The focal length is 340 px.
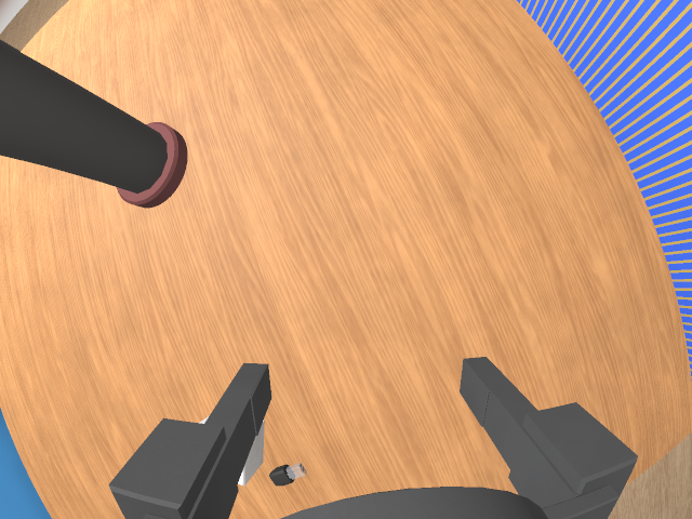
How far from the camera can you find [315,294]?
0.28m

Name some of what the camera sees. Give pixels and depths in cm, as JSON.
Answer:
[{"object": "plug", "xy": [287, 474], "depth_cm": 26.3}]

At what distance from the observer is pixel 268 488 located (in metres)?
0.28

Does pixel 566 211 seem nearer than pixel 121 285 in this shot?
Yes

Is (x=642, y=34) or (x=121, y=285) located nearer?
(x=642, y=34)

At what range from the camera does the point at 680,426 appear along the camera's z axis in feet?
0.71

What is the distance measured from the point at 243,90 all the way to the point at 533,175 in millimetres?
287

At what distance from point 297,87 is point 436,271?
21.3cm

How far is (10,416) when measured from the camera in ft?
1.14

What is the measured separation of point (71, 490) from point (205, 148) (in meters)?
0.55

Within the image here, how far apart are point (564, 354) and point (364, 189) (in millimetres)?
227

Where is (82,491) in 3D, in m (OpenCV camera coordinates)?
(-0.390, 0.344, 0.315)

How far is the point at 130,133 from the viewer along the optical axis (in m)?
0.23

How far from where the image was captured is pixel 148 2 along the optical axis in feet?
1.13

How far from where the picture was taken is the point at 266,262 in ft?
0.95

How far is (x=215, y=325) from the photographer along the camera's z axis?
29.3 centimetres

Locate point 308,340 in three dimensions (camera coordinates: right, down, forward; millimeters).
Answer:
(-31, 68, 281)
